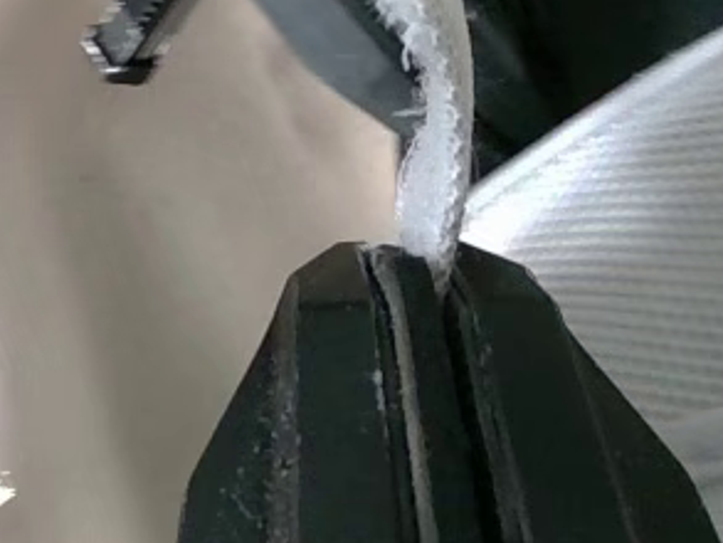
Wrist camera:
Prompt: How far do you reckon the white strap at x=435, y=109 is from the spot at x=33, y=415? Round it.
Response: roughly 18 cm

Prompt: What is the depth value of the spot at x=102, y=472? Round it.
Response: Around 23 cm.

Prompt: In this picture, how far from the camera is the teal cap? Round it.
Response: This image doesn't seem to have a teal cap in it.

